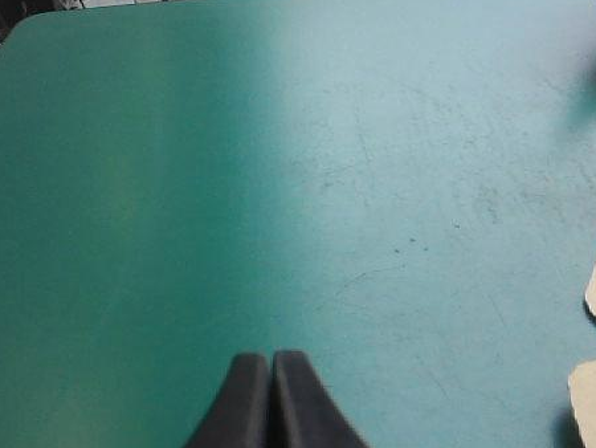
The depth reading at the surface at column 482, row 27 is 58.3 centimetres.
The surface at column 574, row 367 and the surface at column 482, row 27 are 36.8 centimetres apart.
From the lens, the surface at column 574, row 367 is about 30.3 centimetres away.
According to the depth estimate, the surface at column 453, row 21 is 59.4 centimetres from the camera.
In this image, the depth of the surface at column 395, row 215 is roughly 39.2 centimetres.
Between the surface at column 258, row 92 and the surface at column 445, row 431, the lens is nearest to the surface at column 445, row 431.
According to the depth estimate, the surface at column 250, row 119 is 48.7 centimetres from the camera.
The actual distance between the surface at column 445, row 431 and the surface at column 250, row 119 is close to 28.1 centimetres.
